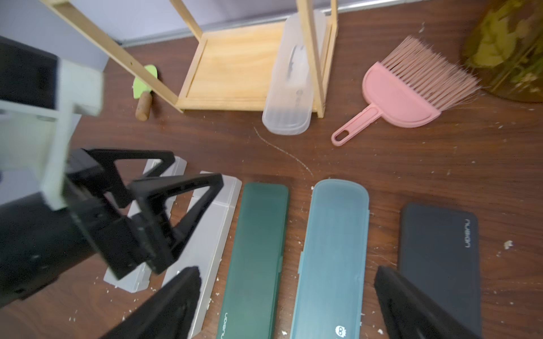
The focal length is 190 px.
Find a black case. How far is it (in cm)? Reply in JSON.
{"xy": [438, 256], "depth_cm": 20.6}
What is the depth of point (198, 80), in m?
0.422
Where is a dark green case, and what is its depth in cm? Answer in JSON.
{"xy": [249, 301], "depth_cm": 24.3}
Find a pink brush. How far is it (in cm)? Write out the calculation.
Position in the image: (413, 85)
Edge pixels: (369, 68), (417, 126)
Apparent span = sqrt((417 - 369)**2 + (126 - 68)**2) = 75 px
Real span ~ 11.9 cm
Distance = focal length * real span / apparent span = 190 * 11.9 / 75 = 30.1 cm
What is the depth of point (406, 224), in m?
0.224
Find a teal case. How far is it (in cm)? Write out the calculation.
Position in the image: (332, 258)
Edge pixels: (300, 257), (365, 264)
Apparent span = sqrt((365 - 300)**2 + (264 - 257)**2) = 65 px
Real span ~ 7.8 cm
Distance = focal length * real span / apparent span = 190 * 7.8 / 65 = 22.8 cm
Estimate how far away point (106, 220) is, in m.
0.131
